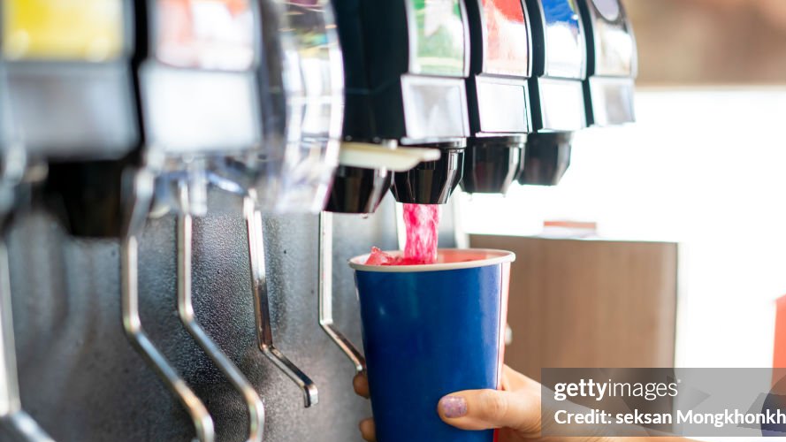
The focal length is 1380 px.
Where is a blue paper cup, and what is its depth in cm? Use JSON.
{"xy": [432, 365], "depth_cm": 75.4}
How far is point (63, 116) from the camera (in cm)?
55.8
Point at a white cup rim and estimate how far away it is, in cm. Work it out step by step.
Pixel: (443, 265)
Endpoints: (350, 265), (514, 256)
Apparent size = sqrt((514 - 350)^2 + (265 - 256)^2) = 164 px
True size: about 9.0 cm
Distance = focal length * true size / apparent size = 1380 * 9.0 / 164 = 75.7 cm
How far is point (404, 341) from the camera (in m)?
0.75
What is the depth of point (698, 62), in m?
1.04
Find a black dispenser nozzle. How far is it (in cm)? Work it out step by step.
Pixel: (431, 179)
Endpoints: (397, 199), (464, 153)
Apparent size = sqrt((464 - 397)^2 + (199 - 153)^2) = 81 px
True size: about 4.5 cm
Distance = focal length * true size / apparent size = 1380 * 4.5 / 81 = 76.7 cm
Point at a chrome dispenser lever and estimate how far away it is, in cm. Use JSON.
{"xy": [156, 354], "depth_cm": 66.8}
